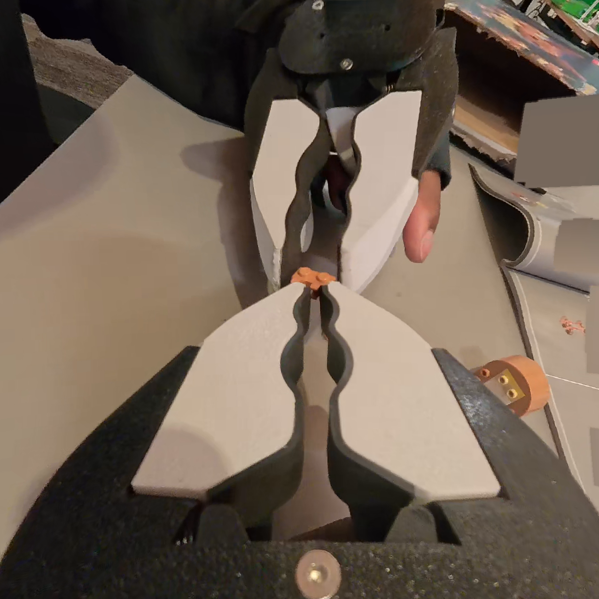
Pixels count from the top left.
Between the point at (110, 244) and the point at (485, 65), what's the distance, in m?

0.579 metres

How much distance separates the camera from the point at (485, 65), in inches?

21.2 inches

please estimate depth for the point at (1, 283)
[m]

0.175 metres

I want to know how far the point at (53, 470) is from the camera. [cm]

13.8 centimetres

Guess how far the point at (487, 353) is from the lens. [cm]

23.4 centimetres

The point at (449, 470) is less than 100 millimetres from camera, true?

yes

